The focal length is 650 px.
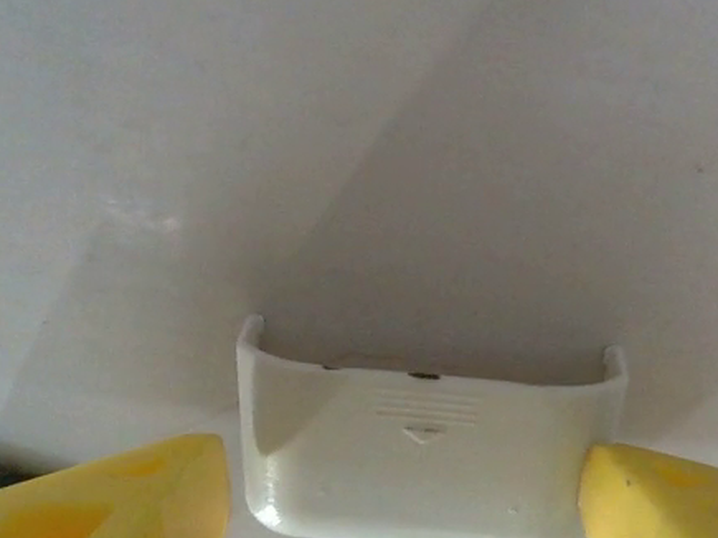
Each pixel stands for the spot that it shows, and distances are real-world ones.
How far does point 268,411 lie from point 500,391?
33 millimetres

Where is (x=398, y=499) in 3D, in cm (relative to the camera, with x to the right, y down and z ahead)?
(0.6, 3.3, 9.6)

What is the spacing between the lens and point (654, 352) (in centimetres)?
9.1

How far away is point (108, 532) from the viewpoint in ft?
0.222

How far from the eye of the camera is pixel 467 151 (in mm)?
82

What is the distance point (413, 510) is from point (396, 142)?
53 millimetres

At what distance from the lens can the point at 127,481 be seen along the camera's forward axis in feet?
0.259

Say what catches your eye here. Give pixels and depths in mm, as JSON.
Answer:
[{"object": "white battery cover", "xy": [429, 484], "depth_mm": 94}]

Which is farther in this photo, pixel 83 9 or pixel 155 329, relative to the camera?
pixel 155 329

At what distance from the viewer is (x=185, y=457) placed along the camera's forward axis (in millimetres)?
84

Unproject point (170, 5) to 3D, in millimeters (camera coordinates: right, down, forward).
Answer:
(-23, -32, 79)

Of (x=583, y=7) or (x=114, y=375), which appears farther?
(x=114, y=375)

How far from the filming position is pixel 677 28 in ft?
0.236

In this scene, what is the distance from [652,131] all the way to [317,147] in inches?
1.67

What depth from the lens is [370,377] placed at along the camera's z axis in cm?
8.9

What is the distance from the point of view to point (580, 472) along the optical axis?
91mm
